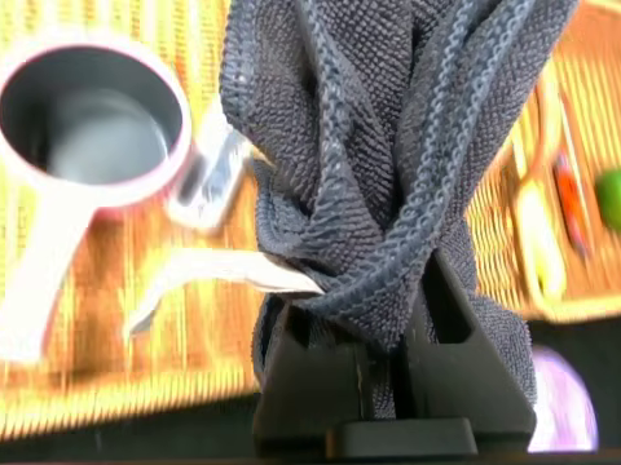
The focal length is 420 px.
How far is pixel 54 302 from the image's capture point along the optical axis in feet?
0.580

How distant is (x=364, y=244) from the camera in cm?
7.8

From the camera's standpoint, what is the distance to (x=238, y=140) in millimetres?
287

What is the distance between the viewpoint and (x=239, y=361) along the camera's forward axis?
0.267m

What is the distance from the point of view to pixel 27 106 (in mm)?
227

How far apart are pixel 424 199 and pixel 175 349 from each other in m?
0.220

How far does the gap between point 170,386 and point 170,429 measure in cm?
6.4

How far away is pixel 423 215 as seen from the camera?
7.5cm

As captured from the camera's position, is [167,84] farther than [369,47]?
Yes

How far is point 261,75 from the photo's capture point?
7.9 cm

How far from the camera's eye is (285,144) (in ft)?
0.268

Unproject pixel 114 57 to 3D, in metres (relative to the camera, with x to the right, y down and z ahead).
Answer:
(-0.106, -0.095, 0.230)

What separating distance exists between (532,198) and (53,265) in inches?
12.36

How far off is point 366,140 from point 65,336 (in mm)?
228

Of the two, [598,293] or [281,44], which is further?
[598,293]

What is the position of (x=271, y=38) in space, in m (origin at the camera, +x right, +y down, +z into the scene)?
(-0.007, -0.037, 0.079)

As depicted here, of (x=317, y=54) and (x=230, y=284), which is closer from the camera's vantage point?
(x=317, y=54)

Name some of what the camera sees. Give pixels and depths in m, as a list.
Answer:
- small wrapped packet (214,175): 0.276 m
- pink-handled cup (84,110): 0.260 m
